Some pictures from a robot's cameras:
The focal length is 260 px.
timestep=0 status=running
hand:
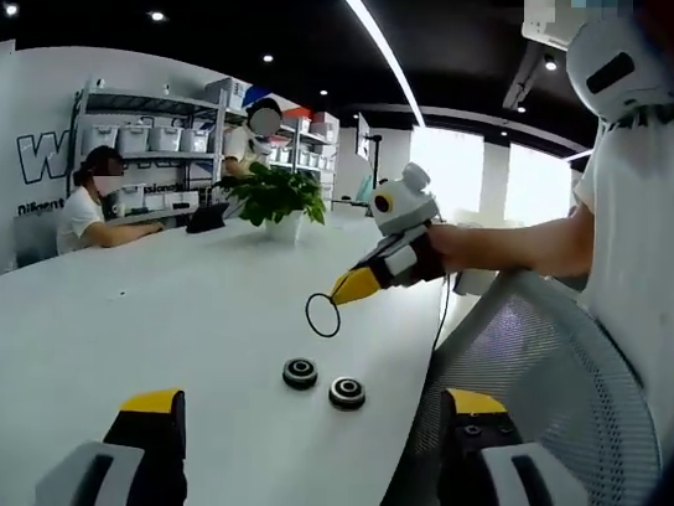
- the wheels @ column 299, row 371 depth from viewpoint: 287mm
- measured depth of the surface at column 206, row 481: 138mm
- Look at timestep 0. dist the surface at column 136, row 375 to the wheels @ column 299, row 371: 218mm
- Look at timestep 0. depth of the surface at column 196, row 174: 2711mm
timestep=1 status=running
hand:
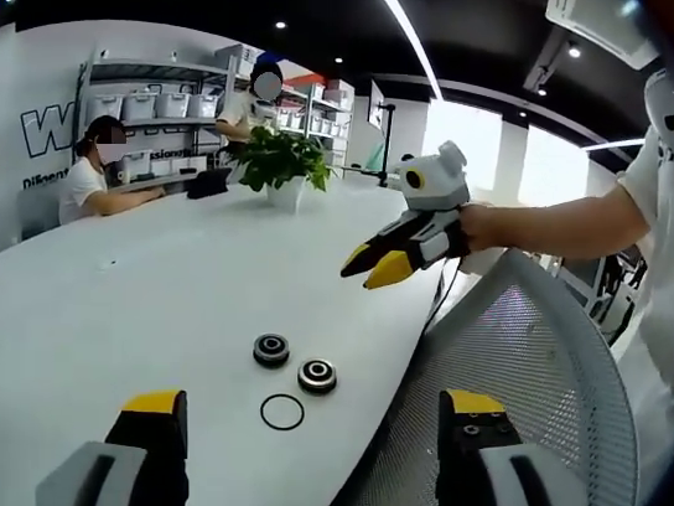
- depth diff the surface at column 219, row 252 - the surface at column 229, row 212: -301mm
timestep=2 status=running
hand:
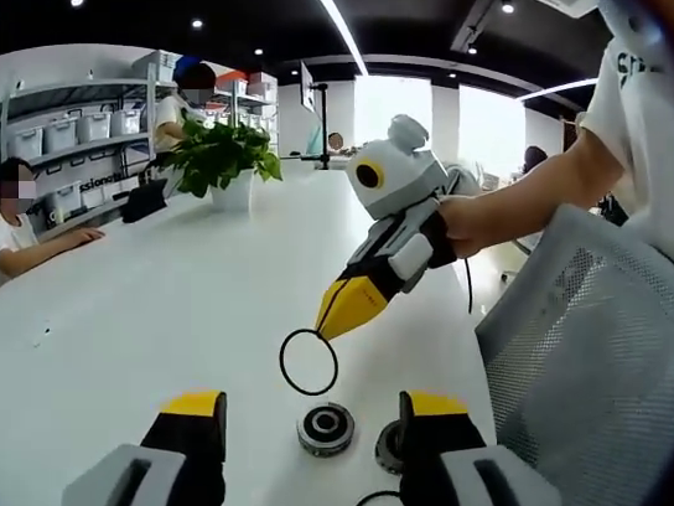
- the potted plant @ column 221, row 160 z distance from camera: 673mm
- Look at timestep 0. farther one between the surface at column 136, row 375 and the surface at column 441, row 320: The surface at column 441, row 320
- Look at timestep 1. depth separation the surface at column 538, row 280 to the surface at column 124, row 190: 1365mm
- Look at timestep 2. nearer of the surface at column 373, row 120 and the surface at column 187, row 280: The surface at column 187, row 280
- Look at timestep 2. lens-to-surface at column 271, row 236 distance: 558mm
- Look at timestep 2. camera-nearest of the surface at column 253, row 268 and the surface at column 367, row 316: The surface at column 367, row 316
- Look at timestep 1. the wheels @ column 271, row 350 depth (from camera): 275mm
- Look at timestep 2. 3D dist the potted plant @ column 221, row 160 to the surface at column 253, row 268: 436mm
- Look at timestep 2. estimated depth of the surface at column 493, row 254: 2496mm
